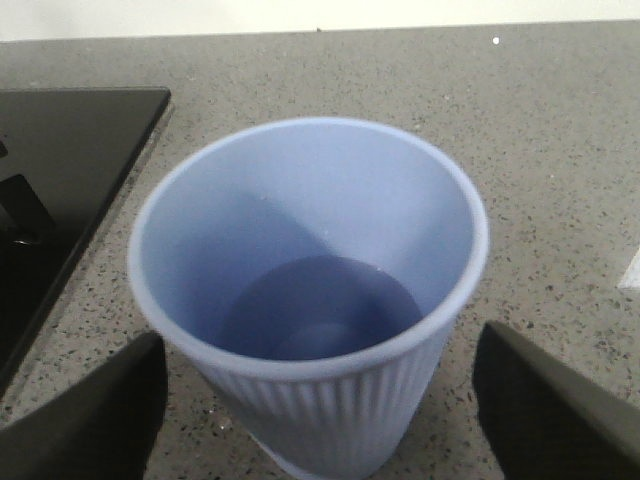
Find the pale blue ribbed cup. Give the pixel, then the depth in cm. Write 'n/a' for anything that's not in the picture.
x=311, y=301, 18.1 cm

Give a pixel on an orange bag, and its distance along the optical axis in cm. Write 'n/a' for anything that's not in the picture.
n/a

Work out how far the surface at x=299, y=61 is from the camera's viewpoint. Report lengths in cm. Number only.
39.2

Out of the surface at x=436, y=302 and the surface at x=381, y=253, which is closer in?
surface at x=436, y=302

